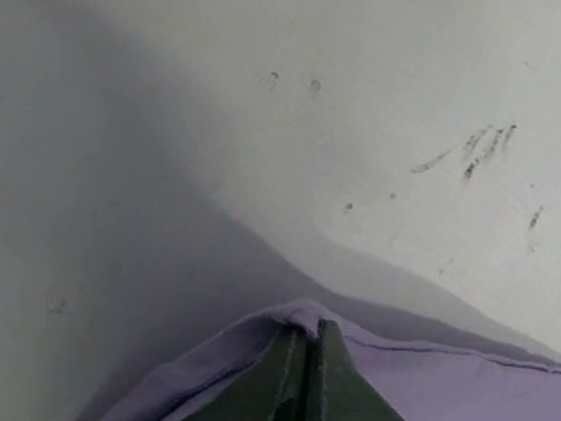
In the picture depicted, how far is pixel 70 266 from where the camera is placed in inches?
6.24

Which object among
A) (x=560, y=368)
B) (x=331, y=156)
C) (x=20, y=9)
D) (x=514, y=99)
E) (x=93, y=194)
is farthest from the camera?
(x=560, y=368)

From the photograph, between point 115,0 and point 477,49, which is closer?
point 115,0

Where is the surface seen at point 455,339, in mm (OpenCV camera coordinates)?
(73, 54, 242)

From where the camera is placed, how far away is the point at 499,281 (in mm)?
238

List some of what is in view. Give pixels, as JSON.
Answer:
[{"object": "hem", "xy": [311, 330]}]

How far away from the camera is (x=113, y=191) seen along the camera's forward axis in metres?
0.155

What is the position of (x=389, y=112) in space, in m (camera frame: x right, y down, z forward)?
(0.033, -0.029, 0.180)

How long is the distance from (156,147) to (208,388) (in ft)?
0.263

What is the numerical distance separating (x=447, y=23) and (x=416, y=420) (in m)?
0.165

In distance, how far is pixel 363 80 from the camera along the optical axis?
0.565ft

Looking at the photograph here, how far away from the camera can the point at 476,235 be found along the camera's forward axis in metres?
0.221

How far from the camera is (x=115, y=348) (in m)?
0.174

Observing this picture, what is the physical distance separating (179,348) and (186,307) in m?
0.015

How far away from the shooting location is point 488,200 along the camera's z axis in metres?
0.215

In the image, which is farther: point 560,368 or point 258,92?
point 560,368

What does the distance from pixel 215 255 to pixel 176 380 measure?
4.2cm

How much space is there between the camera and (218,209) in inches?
6.68
